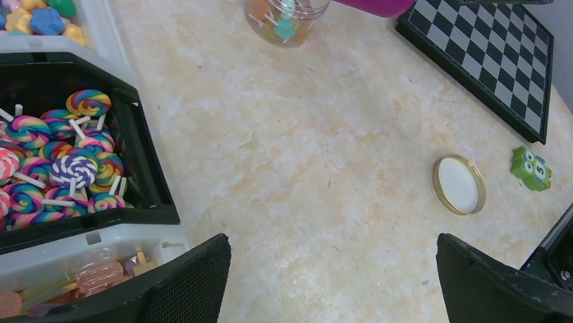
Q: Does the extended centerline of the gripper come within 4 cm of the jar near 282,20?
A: no
